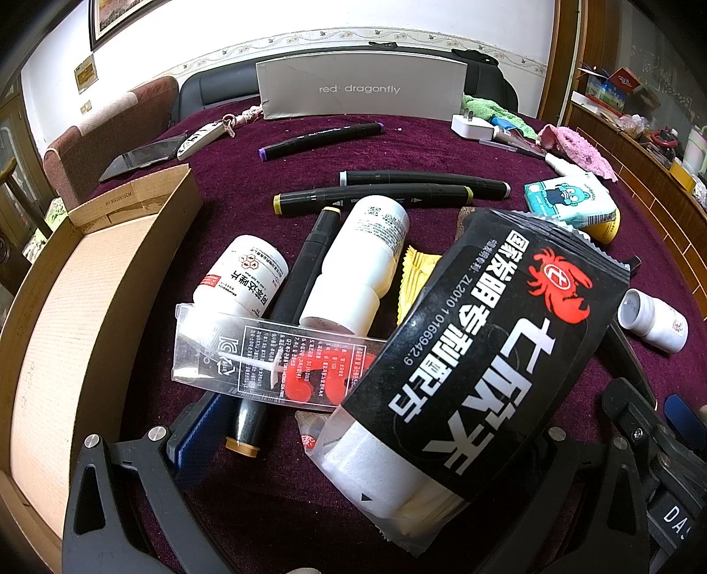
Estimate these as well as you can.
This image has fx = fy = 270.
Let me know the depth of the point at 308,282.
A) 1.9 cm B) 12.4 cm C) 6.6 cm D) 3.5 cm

B

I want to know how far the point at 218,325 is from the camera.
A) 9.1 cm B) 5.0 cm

A

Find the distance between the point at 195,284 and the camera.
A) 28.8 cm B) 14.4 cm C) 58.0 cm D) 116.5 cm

B

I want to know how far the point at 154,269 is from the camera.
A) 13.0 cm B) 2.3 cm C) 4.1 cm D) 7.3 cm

A

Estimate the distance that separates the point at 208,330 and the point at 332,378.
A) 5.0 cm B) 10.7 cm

A

